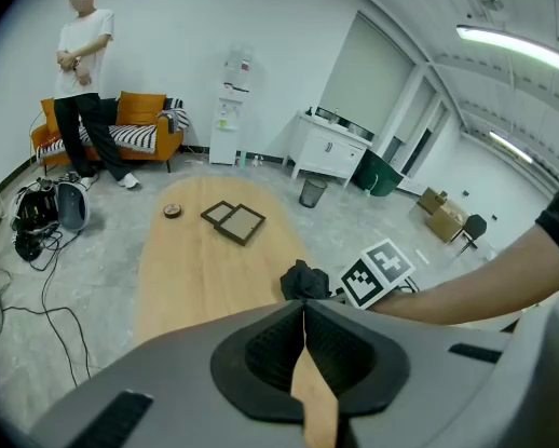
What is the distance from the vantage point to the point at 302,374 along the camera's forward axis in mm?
272

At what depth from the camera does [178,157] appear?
1.696 m

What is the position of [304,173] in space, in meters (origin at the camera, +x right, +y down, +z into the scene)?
(0.352, -0.732, 2.263)

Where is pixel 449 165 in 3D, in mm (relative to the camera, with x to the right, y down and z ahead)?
(5010, -1831, 3199)

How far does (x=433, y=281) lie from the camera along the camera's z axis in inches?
47.83

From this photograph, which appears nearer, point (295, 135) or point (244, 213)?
point (244, 213)

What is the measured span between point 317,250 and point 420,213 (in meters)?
3.181

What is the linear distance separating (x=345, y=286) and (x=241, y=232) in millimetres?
366

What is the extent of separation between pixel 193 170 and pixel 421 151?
4865 millimetres

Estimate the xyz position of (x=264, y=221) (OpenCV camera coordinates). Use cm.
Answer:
(-5.4, -0.8, 60.3)

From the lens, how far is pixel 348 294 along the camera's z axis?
0.703ft

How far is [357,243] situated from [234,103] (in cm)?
179.1

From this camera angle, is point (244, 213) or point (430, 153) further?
point (430, 153)

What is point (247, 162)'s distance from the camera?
2.008 m

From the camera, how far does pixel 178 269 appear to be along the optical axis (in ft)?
1.264

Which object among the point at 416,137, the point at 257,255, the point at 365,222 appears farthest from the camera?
the point at 416,137

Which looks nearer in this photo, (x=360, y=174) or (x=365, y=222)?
(x=365, y=222)

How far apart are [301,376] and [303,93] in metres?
2.413

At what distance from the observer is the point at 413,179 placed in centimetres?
338.4

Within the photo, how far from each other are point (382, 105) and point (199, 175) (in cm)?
300.1

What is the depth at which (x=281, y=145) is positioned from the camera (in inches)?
82.59

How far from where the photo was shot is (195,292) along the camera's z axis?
358 mm

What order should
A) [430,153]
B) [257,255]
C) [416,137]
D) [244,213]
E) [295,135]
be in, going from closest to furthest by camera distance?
[257,255], [244,213], [295,135], [416,137], [430,153]
